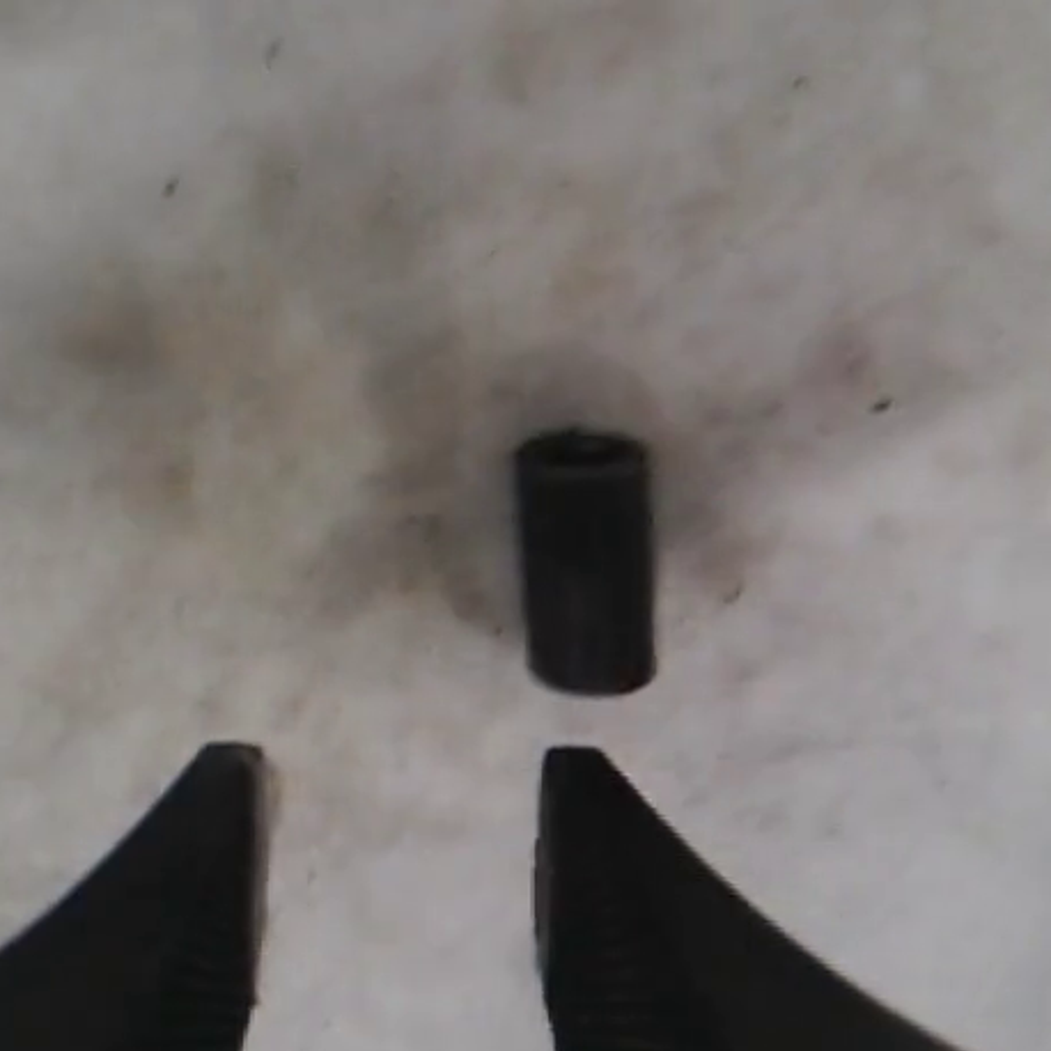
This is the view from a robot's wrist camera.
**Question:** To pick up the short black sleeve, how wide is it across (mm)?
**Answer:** 18 mm

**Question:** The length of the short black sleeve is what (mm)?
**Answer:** 36 mm

